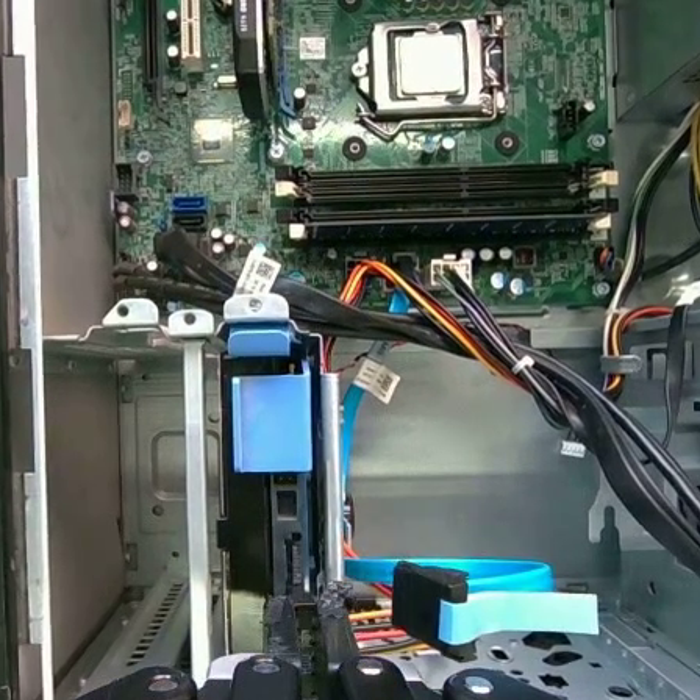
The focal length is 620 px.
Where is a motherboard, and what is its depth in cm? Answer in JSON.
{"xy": [422, 133], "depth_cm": 30.5}
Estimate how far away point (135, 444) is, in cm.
32.4
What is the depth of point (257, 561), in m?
0.17
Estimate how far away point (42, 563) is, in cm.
16.0
